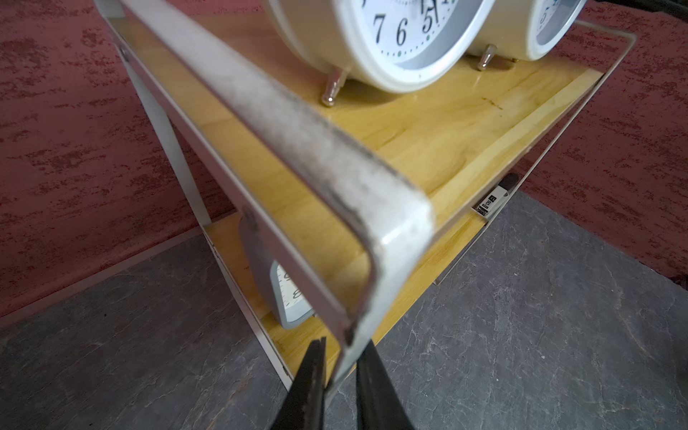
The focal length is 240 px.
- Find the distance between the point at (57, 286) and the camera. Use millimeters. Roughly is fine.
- 366 mm
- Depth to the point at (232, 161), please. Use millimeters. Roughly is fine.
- 69 mm
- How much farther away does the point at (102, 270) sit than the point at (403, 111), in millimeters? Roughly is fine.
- 297 mm
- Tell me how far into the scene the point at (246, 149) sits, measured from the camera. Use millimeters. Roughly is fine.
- 73 mm
